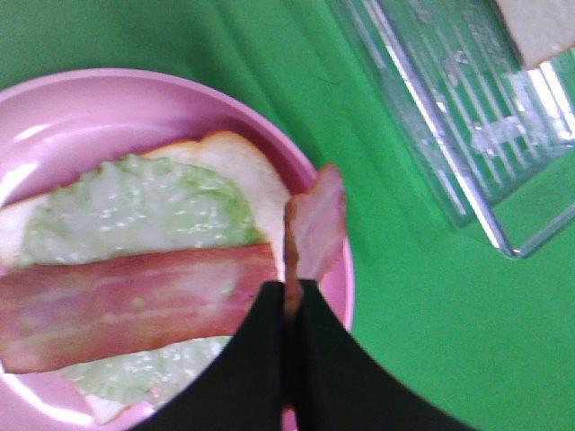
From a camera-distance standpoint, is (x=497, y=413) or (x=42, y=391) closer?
(x=42, y=391)

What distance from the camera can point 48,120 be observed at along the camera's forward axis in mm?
208

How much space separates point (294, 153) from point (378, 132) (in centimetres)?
7.1

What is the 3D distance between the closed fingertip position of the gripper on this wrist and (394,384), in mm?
52

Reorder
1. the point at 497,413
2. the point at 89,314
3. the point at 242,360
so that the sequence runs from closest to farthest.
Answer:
the point at 242,360 → the point at 89,314 → the point at 497,413

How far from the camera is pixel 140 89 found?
207mm

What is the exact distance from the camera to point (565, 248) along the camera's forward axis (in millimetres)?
309

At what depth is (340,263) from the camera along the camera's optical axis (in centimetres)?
23.2

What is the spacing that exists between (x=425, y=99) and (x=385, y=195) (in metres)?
0.07

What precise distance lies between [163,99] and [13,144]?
70 mm

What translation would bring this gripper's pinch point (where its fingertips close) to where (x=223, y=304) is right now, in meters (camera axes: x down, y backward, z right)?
(0.021, -0.093, -0.030)

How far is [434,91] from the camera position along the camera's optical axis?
273mm

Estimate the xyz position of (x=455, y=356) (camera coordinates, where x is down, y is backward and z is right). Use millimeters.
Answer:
(105, -291, 111)

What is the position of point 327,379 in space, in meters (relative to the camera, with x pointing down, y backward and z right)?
(0.030, -0.073, 0.007)

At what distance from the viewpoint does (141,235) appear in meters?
0.20

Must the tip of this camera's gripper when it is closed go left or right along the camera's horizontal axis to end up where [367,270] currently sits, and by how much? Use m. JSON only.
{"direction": "right", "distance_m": 0.050}

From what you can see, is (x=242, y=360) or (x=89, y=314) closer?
(x=242, y=360)

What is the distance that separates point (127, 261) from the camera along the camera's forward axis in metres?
0.20

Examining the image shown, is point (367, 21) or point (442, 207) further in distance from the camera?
point (442, 207)

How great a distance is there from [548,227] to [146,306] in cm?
21.3

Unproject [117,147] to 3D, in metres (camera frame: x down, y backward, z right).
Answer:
(-0.024, -0.222, -0.084)

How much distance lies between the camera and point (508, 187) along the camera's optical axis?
291 mm

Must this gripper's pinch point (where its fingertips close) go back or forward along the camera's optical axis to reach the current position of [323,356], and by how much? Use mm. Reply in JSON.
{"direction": "back", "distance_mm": 40}

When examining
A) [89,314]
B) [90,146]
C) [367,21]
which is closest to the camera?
[89,314]

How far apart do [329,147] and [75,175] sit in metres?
0.14

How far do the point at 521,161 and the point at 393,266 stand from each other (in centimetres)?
11.2

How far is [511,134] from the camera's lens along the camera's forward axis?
29.1cm
